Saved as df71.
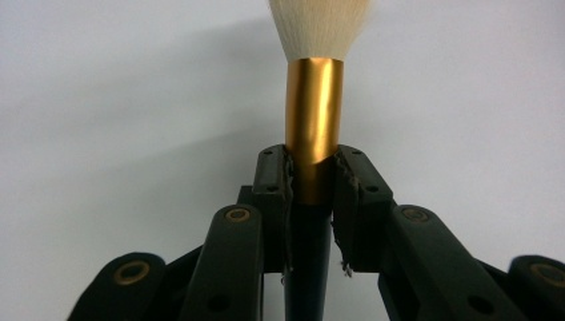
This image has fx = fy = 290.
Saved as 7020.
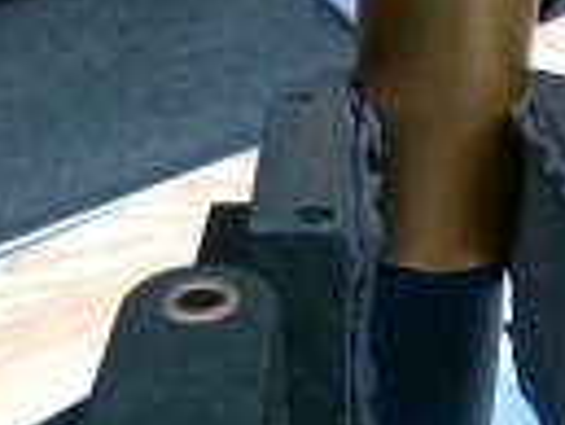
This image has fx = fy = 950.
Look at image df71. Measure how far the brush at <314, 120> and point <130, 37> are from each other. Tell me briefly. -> Just about 140 millimetres.
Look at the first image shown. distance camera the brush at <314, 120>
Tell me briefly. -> I'd estimate 80 millimetres.
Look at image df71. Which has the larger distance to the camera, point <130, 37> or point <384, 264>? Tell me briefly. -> Farther: point <130, 37>
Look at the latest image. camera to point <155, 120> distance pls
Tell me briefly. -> About 1519 millimetres from the camera.
